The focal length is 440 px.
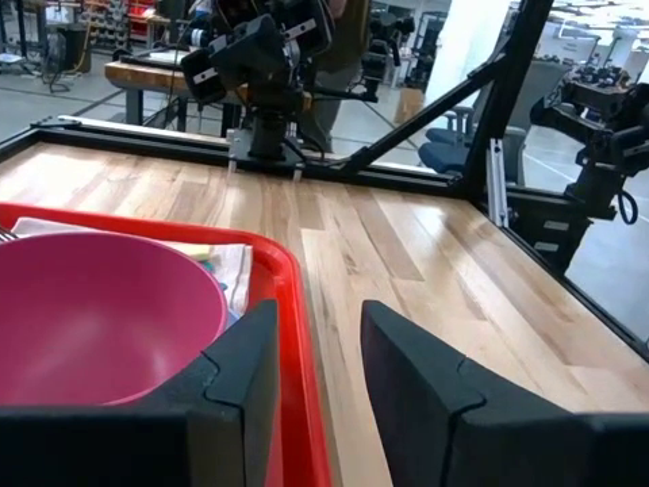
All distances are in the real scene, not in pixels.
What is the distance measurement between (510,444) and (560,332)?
0.476m

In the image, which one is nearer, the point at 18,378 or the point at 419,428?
the point at 419,428

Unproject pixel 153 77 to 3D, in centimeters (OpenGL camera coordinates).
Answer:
(-70.0, 67.8, -173.5)

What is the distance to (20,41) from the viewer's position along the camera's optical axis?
4.499 meters

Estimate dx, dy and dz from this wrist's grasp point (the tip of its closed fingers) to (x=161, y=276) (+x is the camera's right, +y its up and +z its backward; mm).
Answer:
(-107, -2, -170)

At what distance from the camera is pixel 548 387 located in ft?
1.247

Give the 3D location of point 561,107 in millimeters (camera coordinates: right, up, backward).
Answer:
(471, 271, -915)

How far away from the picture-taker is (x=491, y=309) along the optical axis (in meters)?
0.481

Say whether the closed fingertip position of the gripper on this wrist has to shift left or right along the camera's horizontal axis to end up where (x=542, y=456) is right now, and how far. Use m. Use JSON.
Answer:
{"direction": "right", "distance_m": 0.021}

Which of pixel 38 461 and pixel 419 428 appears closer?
pixel 38 461

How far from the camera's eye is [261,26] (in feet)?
1.596

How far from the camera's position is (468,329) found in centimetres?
43.6

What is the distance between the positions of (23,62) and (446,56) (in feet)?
14.928

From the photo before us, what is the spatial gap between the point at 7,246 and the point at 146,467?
27.5 cm

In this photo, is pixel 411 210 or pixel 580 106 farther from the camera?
pixel 580 106

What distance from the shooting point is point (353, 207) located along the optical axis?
684 mm

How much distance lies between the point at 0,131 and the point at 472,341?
379.0 centimetres

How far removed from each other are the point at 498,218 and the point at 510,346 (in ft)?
1.187

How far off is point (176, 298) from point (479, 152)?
2.164 ft

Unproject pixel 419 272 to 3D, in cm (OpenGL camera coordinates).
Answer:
(11.1, -3.4, -52.8)

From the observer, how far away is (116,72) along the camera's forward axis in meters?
1.700

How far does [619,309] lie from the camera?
2.428 meters

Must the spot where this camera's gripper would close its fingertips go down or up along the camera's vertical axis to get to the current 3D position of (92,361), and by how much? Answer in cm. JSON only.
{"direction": "down", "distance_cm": 5.6}

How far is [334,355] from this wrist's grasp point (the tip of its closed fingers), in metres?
0.261

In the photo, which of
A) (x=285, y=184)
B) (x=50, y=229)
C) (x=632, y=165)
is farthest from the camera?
(x=632, y=165)

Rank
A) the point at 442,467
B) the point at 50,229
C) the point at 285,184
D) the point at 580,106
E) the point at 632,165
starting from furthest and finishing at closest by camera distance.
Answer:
the point at 580,106, the point at 632,165, the point at 285,184, the point at 50,229, the point at 442,467

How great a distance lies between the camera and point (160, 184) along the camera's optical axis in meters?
0.615
